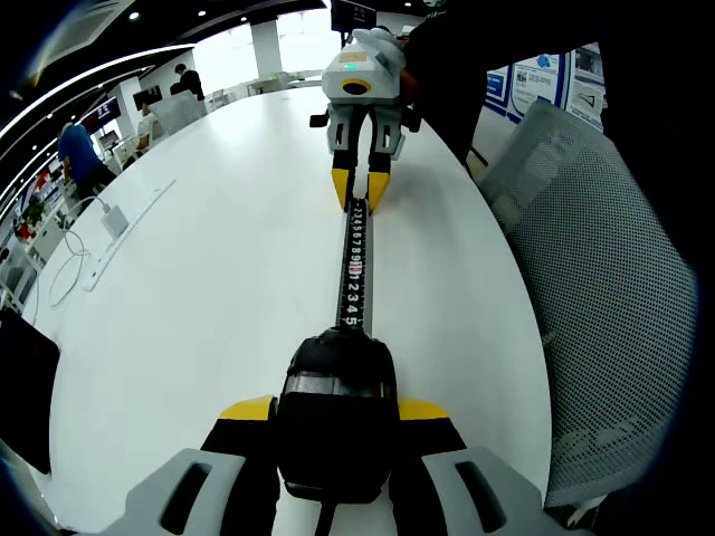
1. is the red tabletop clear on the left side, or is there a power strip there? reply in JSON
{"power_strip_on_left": true, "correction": "the tabletop is white, not red"}
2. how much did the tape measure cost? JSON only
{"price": null, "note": "can't tell the price from a photo"}
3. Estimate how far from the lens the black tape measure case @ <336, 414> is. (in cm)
7.2 centimeters
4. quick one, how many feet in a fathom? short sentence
There are 6 feet in a fathom.
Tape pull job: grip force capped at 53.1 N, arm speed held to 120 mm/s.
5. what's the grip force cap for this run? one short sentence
The grip force cap is 53.1 N.
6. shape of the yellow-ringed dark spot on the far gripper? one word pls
Oval
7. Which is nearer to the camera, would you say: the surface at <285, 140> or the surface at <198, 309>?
the surface at <198, 309>
